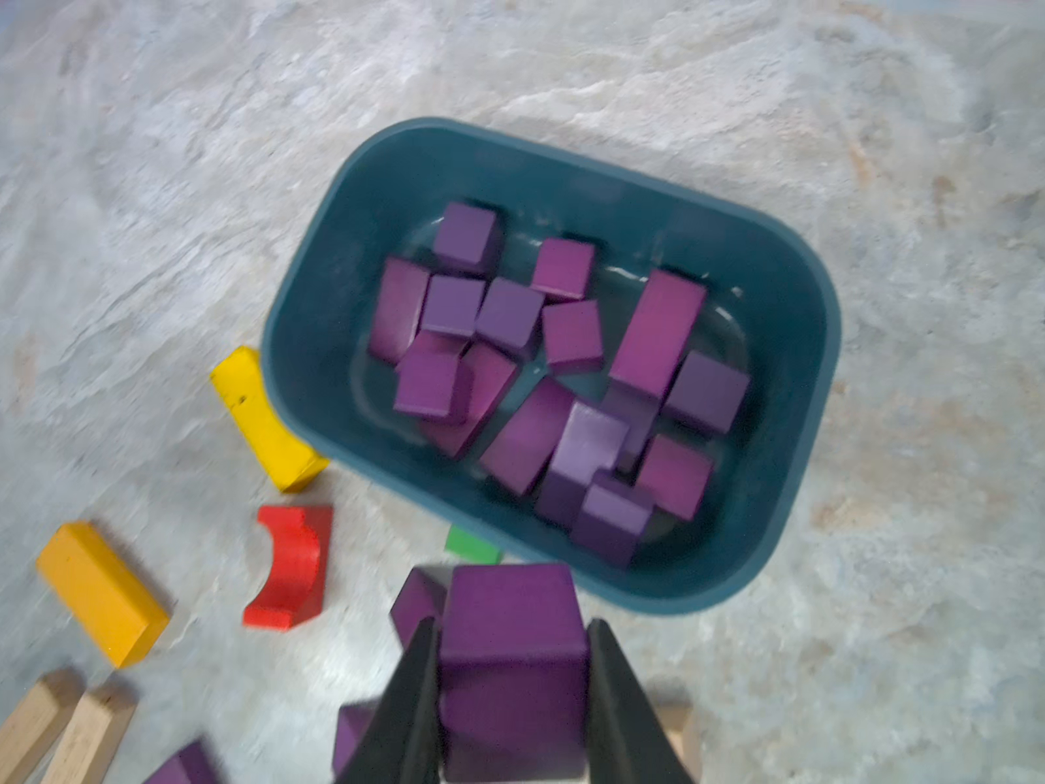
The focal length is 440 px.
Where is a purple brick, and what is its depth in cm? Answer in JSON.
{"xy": [512, 638], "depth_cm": 8.2}
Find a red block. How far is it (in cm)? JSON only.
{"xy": [285, 605], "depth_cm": 22.6}
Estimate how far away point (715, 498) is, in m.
0.215
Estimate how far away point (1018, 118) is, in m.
0.240
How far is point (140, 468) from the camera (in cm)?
27.6
